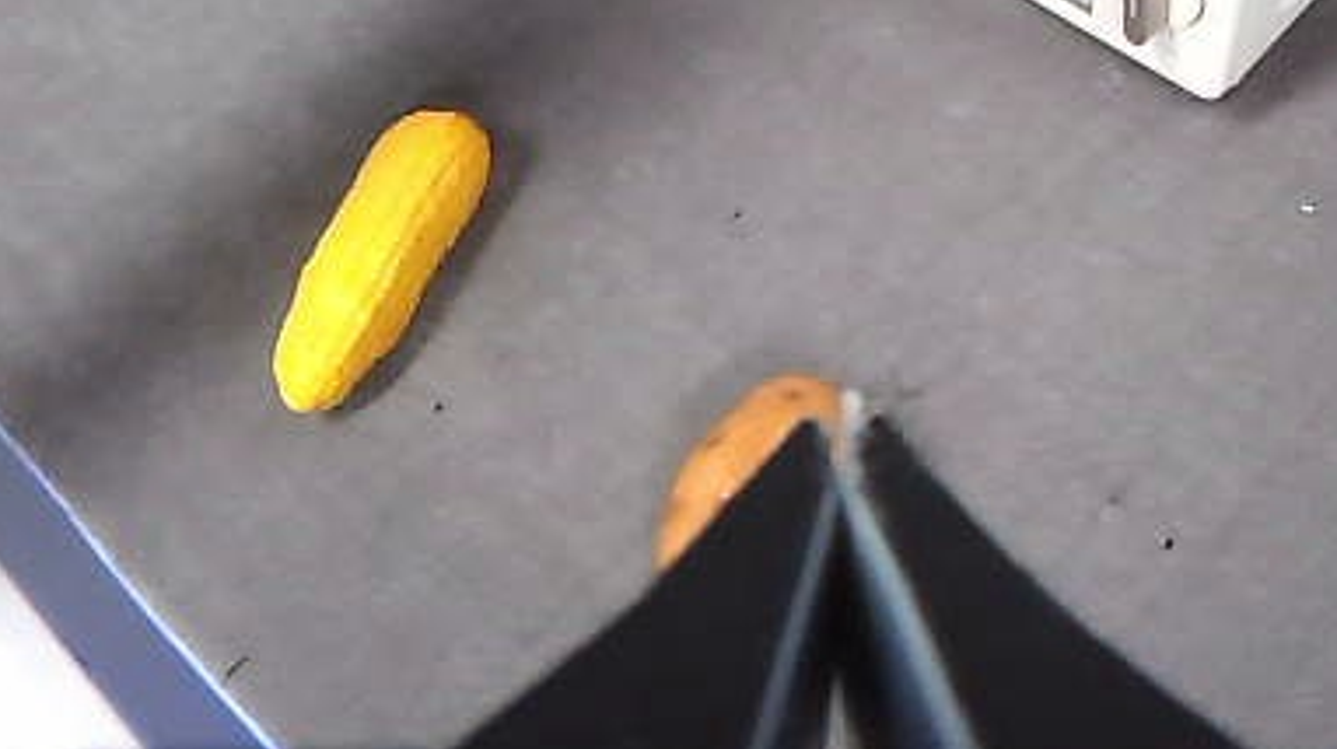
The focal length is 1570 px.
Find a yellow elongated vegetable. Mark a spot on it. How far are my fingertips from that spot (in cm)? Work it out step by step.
Where the fingertips would meet: at (845, 456), depth ≈ 13.4 cm
Yellow elongated vegetable: at (418, 183), depth ≈ 62.0 cm
Ahead = object depth − fingertip depth = 62.0 − 13.4 = 48.6 cm
Right of the fingertips ≈ -16.8 cm
Down from the fingertips ≈ -1.4 cm
Distance = √(ahead² + right² + down²) = √(48.6² + (-16.8)² + (-1.4)²) = 51.4 cm
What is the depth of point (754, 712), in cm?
8.4
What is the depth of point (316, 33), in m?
0.72
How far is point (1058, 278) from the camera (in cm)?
62.4
